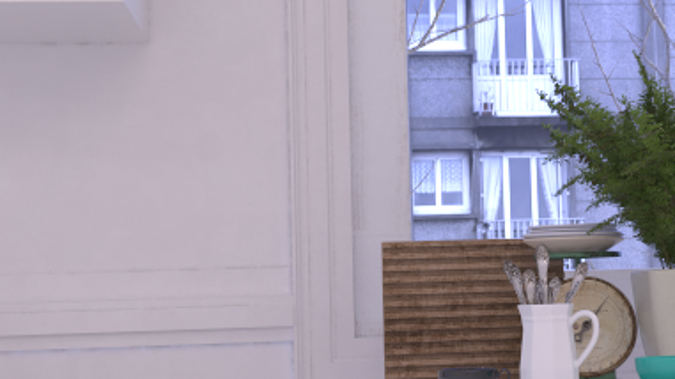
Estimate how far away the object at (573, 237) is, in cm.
247.8
